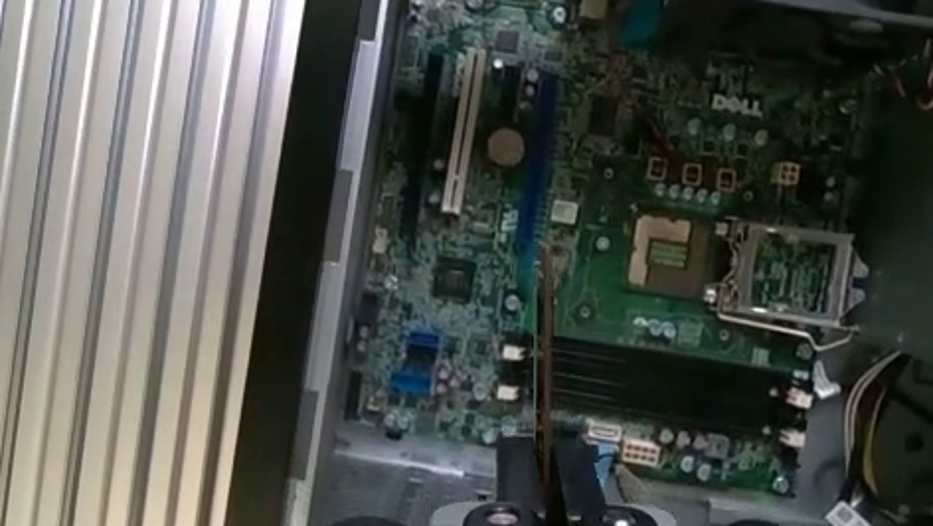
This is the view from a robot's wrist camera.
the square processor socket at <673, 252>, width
0.044 m
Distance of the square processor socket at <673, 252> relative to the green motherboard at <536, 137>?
0.094 m
